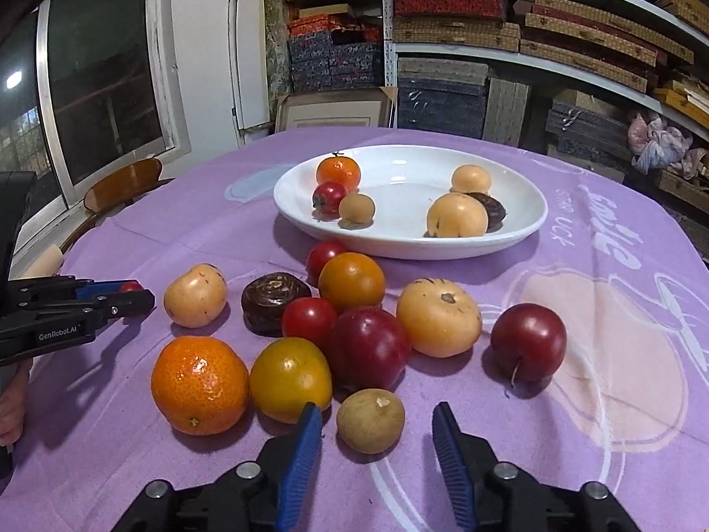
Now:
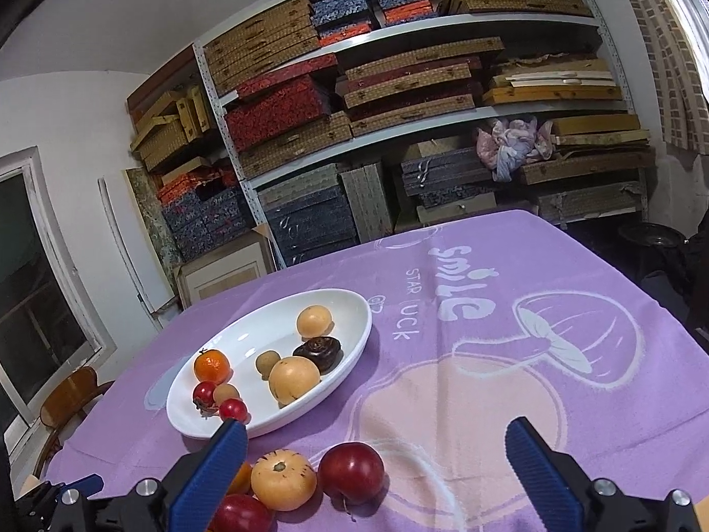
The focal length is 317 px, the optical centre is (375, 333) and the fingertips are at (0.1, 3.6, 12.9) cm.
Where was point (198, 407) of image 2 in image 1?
[315, 206]
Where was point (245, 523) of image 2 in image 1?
[383, 349]
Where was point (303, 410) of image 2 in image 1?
[460, 253]
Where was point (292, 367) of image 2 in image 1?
[464, 204]
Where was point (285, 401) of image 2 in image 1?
[445, 234]
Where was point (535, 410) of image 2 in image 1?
[668, 372]
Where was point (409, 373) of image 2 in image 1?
[568, 275]
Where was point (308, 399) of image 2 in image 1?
[472, 244]
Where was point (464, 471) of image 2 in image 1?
[617, 392]
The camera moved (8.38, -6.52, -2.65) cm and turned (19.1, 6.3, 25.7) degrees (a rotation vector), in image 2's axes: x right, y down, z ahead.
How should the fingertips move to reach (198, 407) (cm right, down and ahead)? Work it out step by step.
In image 1: (315, 206)
Lens distortion: too large to triangulate
Estimated depth ≈ 28.9 cm
Right of the camera ≈ -18.6 cm
Down from the camera ≈ 7.8 cm
Offset = (right, down, depth) - fingertips = (-18.6, 7.8, 28.9) - (0.1, 3.6, 12.9) = (-18.7, 4.2, 16.0) cm
Is that point where the fingertips would close? no
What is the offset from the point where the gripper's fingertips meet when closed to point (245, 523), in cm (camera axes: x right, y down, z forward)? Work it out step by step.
In image 1: (383, 349)
Lens distortion: too large to triangulate
Estimated depth ≈ 15.1 cm
Right of the camera ≈ -7.7 cm
Down from the camera ≈ 11.2 cm
Offset = (right, down, depth) - fingertips = (-7.7, 11.2, 15.1) - (0.1, 3.6, 12.9) = (-7.8, 7.6, 2.2) cm
Is that point where the fingertips would close? no
